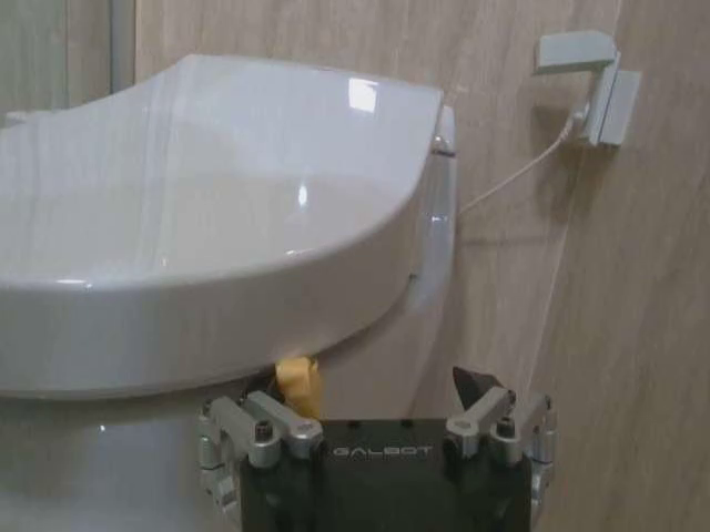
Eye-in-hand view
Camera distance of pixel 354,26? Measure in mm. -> That's 772 millimeters.
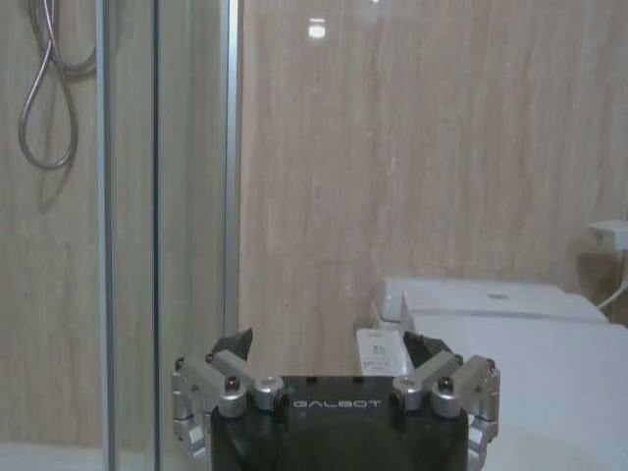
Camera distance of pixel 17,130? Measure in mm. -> That's 818 millimeters.
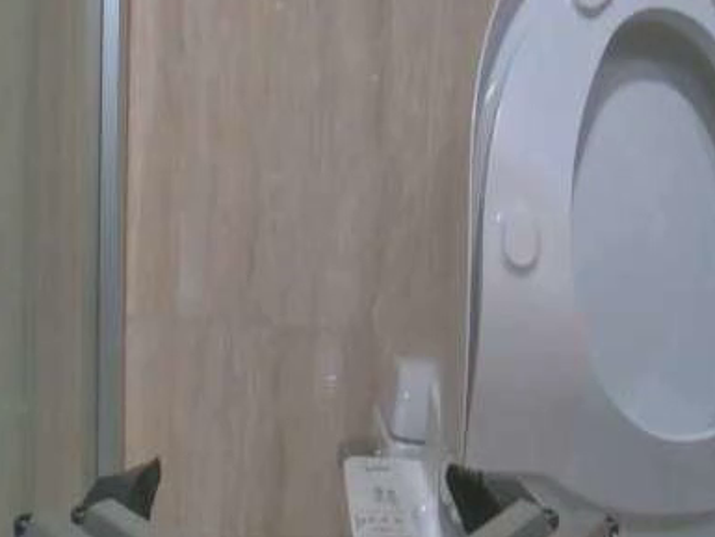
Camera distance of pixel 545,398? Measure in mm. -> That's 548 millimeters.
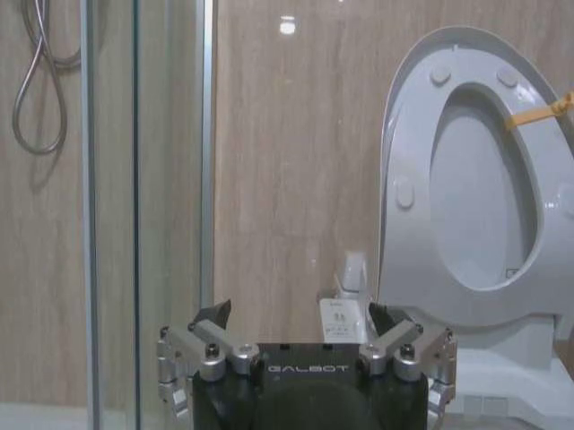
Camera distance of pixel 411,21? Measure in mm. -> That's 847 millimeters.
